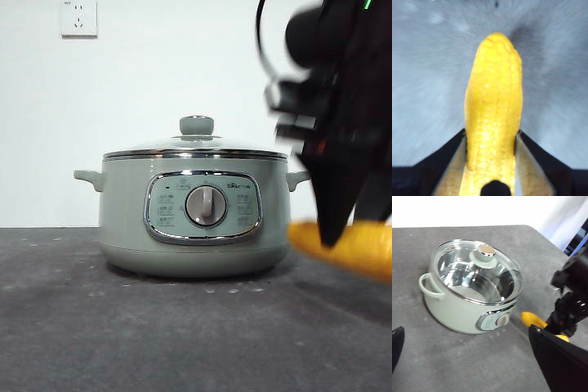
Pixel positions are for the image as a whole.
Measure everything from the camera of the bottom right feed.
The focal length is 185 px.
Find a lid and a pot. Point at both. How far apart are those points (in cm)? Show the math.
Lid: at (476, 274), depth ≈ 55.9 cm
Pot: at (452, 310), depth ≈ 41.5 cm
Offset in the image plane ≈ 11.6 cm
Depth offset = 55.9 - 41.5 = 14.4 cm
Straight-line distance = √(offset in the image plane² + depth offset²) = √(11.6² + 14.4²) = 18.5 cm
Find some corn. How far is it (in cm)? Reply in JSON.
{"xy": [532, 319], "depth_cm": 49.7}
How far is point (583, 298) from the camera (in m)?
0.373
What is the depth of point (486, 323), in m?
0.422
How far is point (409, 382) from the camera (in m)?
0.376
